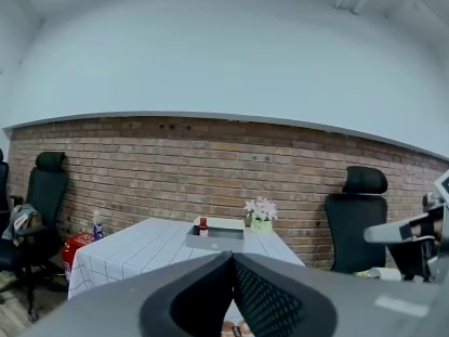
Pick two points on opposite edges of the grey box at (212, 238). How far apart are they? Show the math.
Real size ≈ 22.9 cm
Opposite edges: (187, 236), (244, 241)
Size in the image = sqrt((244 - 187)^2 + (241 - 236)^2) = 57 px
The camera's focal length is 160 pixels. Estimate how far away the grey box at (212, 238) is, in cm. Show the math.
Distance = focal length * real size / size in the image = 160 * 22.9 / 57 = 64.3 cm
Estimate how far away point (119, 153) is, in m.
1.055
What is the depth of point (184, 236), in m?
0.750
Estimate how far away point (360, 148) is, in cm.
103.3
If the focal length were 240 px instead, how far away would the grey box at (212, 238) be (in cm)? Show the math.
Distance = focal length * real size / size in the image = 240 * 22.9 / 57 = 96.4 cm
